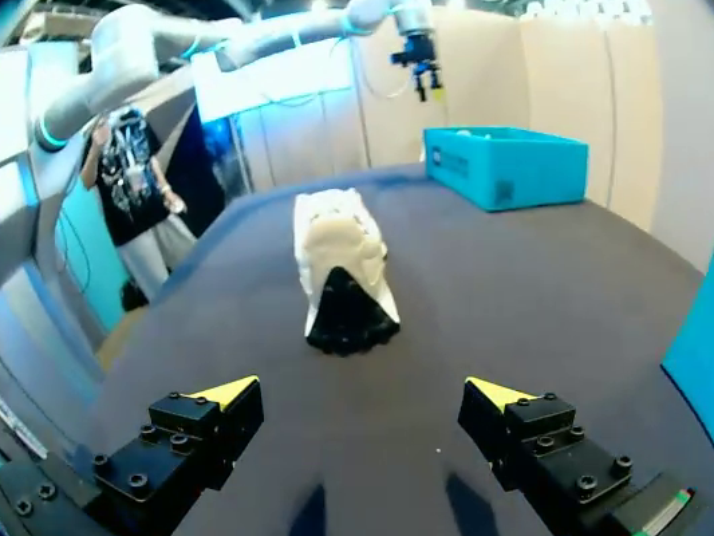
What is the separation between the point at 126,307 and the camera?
191.9 cm

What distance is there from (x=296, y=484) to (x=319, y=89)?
2.007 m

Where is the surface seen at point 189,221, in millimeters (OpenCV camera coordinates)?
(-1168, -333, 1707)

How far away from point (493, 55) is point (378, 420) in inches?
100.84

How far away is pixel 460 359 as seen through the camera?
225 millimetres

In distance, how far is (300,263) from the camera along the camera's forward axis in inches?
10.08

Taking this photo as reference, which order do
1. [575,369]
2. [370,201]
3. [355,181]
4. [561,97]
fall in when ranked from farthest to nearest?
[561,97], [355,181], [370,201], [575,369]

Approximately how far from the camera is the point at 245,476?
0.155 metres

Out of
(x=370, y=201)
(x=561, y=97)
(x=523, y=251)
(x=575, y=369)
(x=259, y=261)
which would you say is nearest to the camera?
(x=575, y=369)

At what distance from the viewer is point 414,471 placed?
14.9 cm

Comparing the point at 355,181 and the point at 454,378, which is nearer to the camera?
the point at 454,378

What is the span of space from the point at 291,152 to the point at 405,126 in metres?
0.894

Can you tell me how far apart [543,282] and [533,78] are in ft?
8.064

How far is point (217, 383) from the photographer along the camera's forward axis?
0.240 meters

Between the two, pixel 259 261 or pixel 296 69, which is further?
pixel 296 69

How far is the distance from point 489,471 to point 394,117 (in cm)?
219.0

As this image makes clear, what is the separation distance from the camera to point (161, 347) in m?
0.297

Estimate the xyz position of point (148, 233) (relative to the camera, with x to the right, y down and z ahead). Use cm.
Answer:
(-100.8, -17.6, 108.4)

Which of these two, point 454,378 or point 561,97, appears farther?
point 561,97

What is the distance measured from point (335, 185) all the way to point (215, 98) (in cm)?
147.3

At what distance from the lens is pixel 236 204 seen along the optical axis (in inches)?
35.13

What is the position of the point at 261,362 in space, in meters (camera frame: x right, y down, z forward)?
(-0.096, 0.094, 0.260)

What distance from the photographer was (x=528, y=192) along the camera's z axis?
1.563 feet
